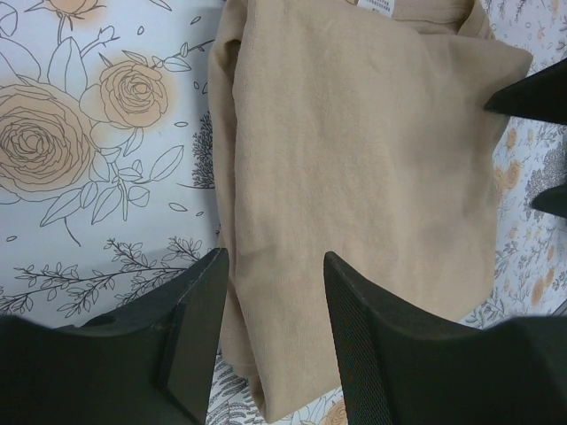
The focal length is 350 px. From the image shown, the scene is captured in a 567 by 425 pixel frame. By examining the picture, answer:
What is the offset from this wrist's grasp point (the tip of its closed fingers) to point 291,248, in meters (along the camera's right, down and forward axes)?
(0.009, -0.002, 0.023)

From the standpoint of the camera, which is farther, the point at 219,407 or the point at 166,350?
the point at 219,407

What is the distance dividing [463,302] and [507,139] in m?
0.180

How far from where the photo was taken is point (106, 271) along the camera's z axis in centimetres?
14.6

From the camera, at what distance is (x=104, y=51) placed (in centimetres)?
13.2

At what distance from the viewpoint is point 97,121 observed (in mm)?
135

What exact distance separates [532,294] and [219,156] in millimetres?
478

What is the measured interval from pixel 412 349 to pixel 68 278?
5.33 inches

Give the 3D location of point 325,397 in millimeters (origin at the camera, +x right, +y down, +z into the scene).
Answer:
(34, 127, 241)

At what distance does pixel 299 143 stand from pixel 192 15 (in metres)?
0.072

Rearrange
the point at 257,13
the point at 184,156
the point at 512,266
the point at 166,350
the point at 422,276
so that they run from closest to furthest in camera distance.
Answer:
the point at 166,350, the point at 257,13, the point at 184,156, the point at 422,276, the point at 512,266

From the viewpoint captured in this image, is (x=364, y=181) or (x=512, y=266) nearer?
(x=364, y=181)

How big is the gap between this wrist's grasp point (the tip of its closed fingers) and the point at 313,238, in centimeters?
3.5

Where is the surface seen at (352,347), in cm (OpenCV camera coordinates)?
(1.9, 3.3, 8.8)

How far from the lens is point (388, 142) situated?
0.621 feet

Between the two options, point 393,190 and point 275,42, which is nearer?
point 275,42

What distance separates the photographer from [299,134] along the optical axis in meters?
0.158

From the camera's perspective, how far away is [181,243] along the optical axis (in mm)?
163

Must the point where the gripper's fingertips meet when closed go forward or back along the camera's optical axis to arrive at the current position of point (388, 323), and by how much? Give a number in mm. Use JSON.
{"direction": "back", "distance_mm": 78}

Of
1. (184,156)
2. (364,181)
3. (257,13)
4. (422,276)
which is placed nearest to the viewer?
(257,13)

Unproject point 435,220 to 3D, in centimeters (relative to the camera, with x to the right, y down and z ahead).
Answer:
(10.6, 0.3, 23.1)

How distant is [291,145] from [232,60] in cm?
4.3

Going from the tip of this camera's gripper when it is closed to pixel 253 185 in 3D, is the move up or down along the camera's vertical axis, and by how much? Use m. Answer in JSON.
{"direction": "up", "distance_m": 0.031}

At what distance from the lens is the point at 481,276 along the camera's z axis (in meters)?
0.273

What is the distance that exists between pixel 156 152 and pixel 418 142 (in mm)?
150

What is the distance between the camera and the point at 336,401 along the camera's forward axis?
248 millimetres

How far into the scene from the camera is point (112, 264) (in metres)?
0.146
